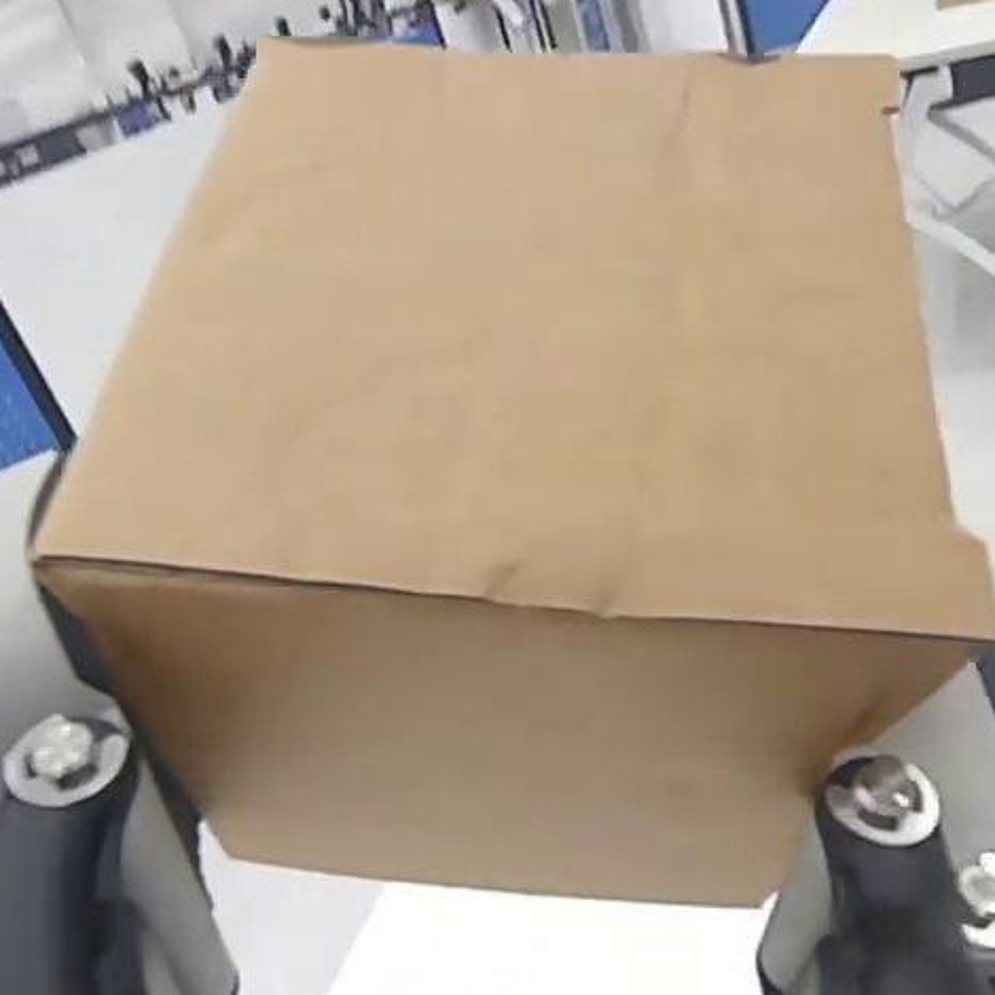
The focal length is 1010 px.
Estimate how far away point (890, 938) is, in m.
0.077
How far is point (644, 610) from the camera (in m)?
0.078
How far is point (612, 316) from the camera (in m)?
0.096
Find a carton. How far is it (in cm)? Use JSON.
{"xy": [521, 464], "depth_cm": 8.5}
